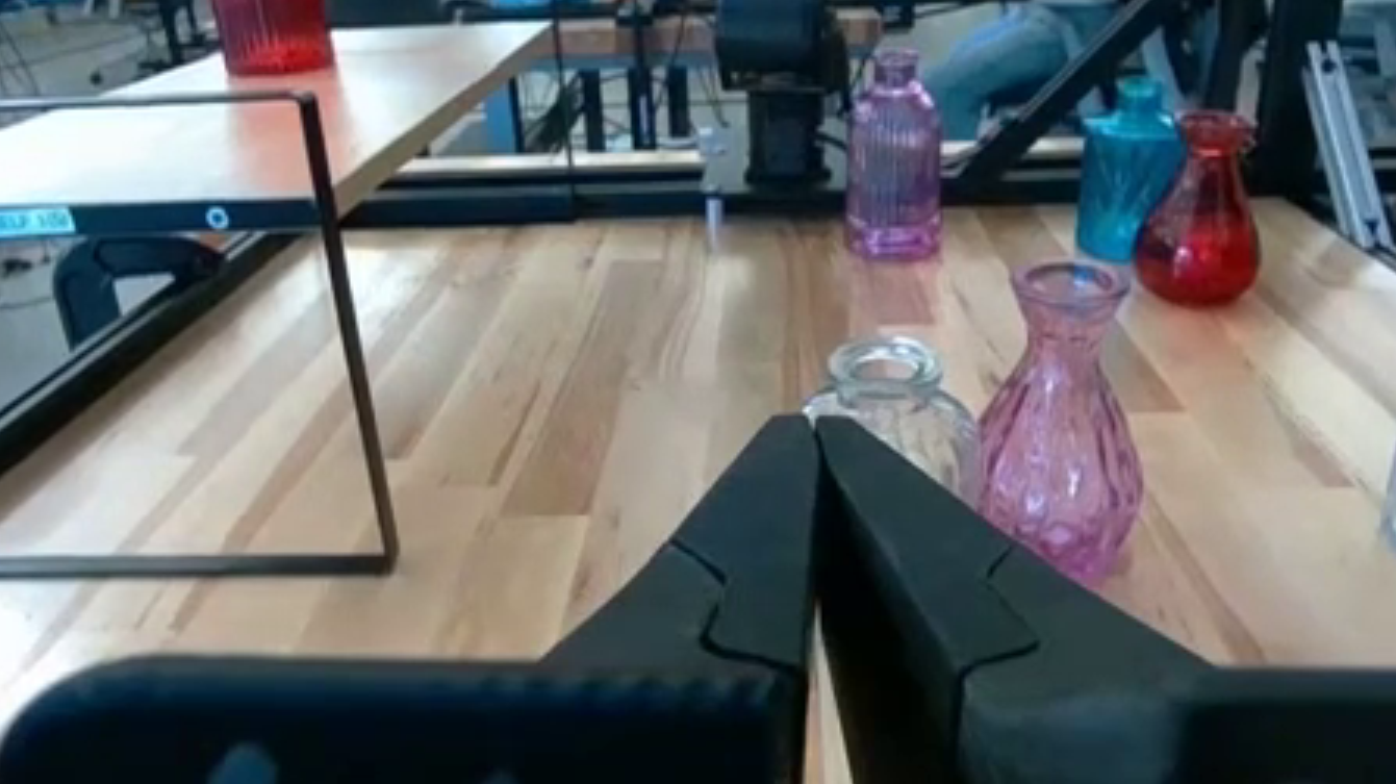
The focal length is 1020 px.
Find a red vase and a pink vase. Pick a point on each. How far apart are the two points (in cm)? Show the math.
Red vase: pixel (1200, 232), depth ≈ 56.3 cm
Pink vase: pixel (1060, 463), depth ≈ 34.0 cm
Difference across the image ≈ 17.6 cm
Depth difference = 56.3 - 34.0 = 22.3 cm
Total distance = sqrt(difference across the image^2 + depth difference^2) = sqrt(17.6^2 + 22.3^2) = 28.4 cm
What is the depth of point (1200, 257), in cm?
56.1
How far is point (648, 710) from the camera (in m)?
0.034
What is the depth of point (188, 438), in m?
0.483
